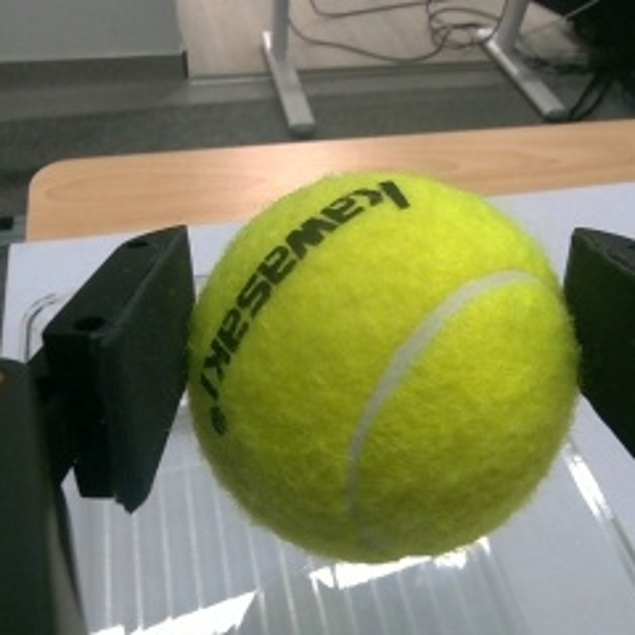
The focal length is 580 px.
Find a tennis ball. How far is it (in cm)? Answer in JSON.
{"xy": [384, 350], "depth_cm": 6.7}
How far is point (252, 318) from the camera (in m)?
0.072
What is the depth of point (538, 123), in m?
1.764
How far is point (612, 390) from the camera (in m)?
0.092
